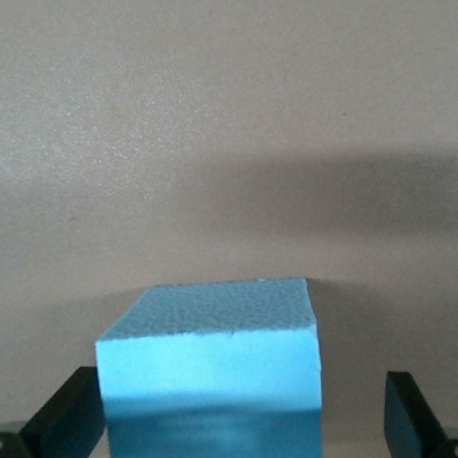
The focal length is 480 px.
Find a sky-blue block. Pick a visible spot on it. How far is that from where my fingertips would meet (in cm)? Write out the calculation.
Where the fingertips would meet: at (245, 399), depth ≈ 16.4 cm
Sky-blue block: at (210, 367), depth ≈ 12.3 cm
Ahead = object depth - fingertip depth = 12.3 - 16.4 = -4.1 cm
Right of the fingertips ≈ -0.6 cm
Down from the fingertips ≈ -2.4 cm
Straight-line distance = √(ahead² + right² + down²) = √((-4.1)² + (-0.6)² + (-2.4)²) = 4.8 cm
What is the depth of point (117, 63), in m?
0.169
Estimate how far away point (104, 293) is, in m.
0.178
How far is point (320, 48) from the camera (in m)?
0.170
